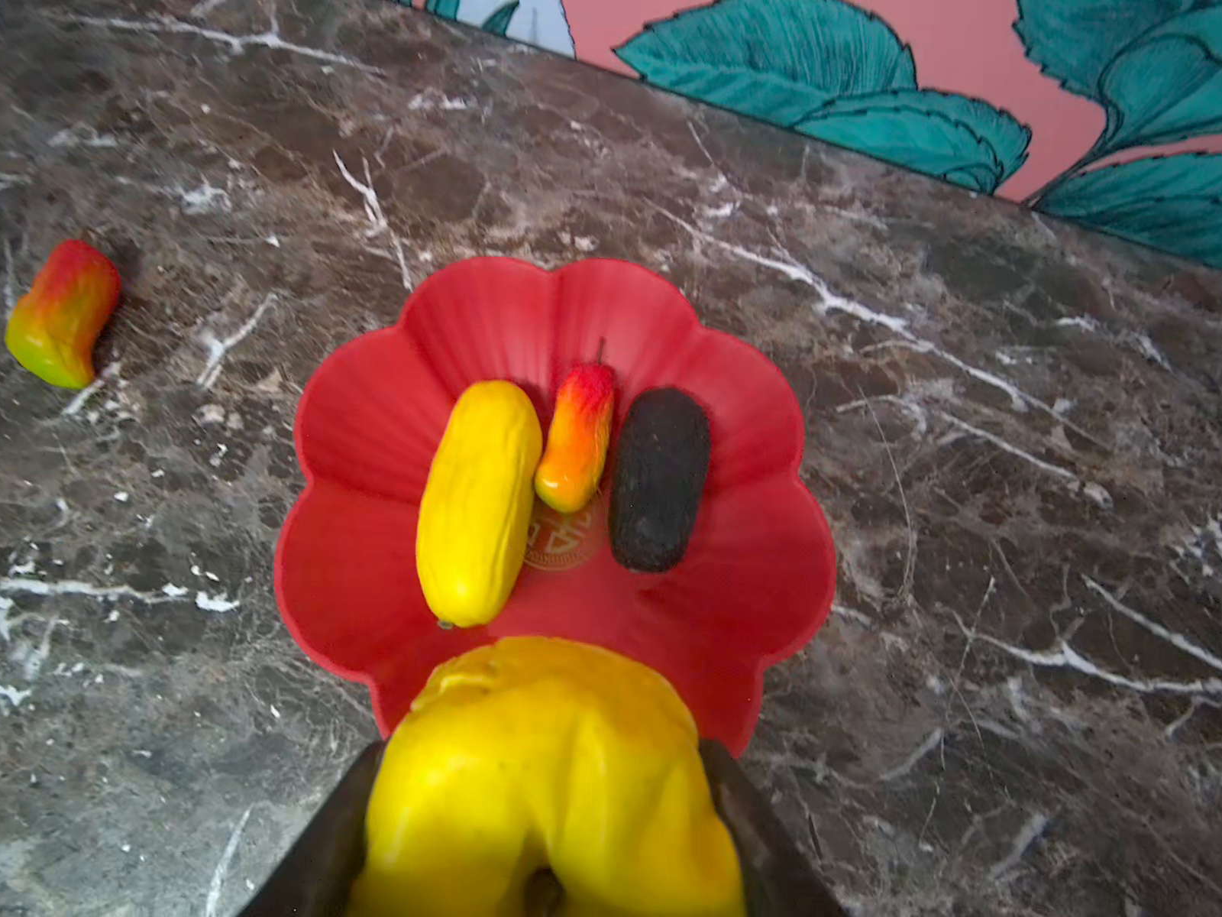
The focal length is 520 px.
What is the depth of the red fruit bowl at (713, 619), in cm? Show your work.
Physical size ≈ 23.8 cm
Edges: (307, 487), (822, 514)
Size in the image = √((822 − 307)² + (514 − 487)²) = 516 px
Depth = focal length × physical size ÷ size in the image = 520 × 23.8 ÷ 516 = 24.0 cm
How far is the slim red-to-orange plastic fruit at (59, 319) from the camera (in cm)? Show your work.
Physical size ≈ 7.8 cm
Edges: (42, 378), (83, 242)
Size in the image = √((83 − 42)² + (378 − 242)²) = 142 px
Depth = focal length × physical size ÷ size in the image = 520 × 7.8 ÷ 142 = 28.6 cm
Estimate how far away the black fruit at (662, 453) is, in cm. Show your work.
Physical size ≈ 8.8 cm
Edges: (647, 571), (671, 388)
Size in the image = √((671 − 647)² + (571 − 388)²) = 185 px
Depth = focal length × physical size ÷ size in the image = 520 × 8.8 ÷ 185 = 24.7 cm
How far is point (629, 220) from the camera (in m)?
0.370
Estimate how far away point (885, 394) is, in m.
0.329
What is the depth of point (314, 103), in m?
0.393
